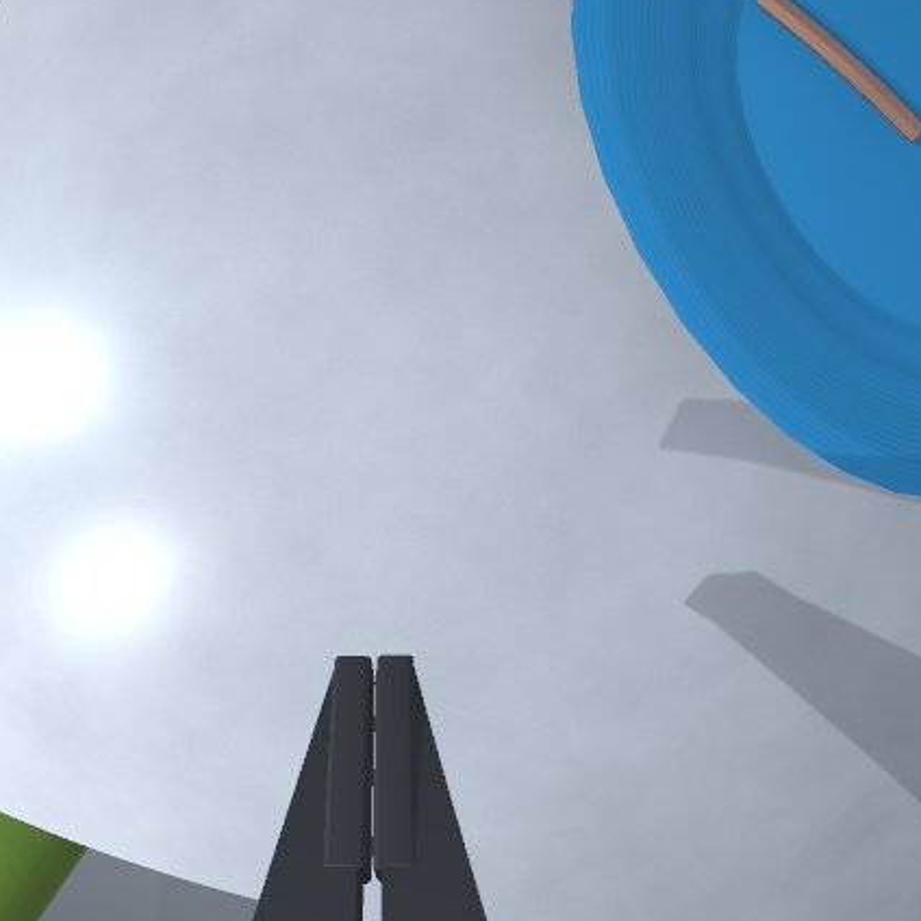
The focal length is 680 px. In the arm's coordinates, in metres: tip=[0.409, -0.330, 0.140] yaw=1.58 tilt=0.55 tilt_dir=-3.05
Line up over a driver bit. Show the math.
Driver bit: at (841, 61)
Spot straight below the gripper: (406, 551)
Offset right in the image ≈ 0.133 m
Offset up in the image ≈ 0.146 m
Image right, in the arm's axes = (cos(yaw), sin(yaw)) = (cos(1.58), sin(1.58)) = (-0.009, 1.000)
Image up, in the arm's axes = (-sin(yaw), cos(yaw)) = (-1.000, -0.009)
Move = offset right * image right + offset up * image up = 0.133 * (-0.009, 1.000) + 0.146 * (-1.000, -0.009) = (-0.147, 0.132) m
Goal = tip + move = (0.409, -0.330) + (-0.147, 0.132) = (0.262, -0.198) m
Length of the move = sqrt((-0.147)^2 + 0.132^2) = 0.198 m
Lined up before the move (within 0.02 m)? 0.198 >= 0.02, so no
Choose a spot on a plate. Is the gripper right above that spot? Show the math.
Plate: at (848, 226)
Spot straight below the gripper: (406, 551)
Offset right in the image ≈ 0.133 m
Offset up in the image ≈ 0.095 m
Image right, in the arm's axes = (cos(yaw), sin(yaw)) = (cos(1.58), sin(1.58)) = (-0.009, 1.000)
Image up, in the arm's axes = (-sin(yaw), cos(yaw)) = (-1.000, -0.009)
Move = offset right * image right + offset up * image up = 0.133 * (-0.009, 1.000) + 0.095 * (-1.000, -0.009) = (-0.096, 0.132) m
Goal = tip + move = (0.409, -0.330) + (-0.096, 0.132) = (0.313, -0.198) m
Length of the move = sqrt((-0.096)^2 + 0.132^2) = 0.163 m
Lined up (within 0.02 m)? 0.163 >= 0.02, so no
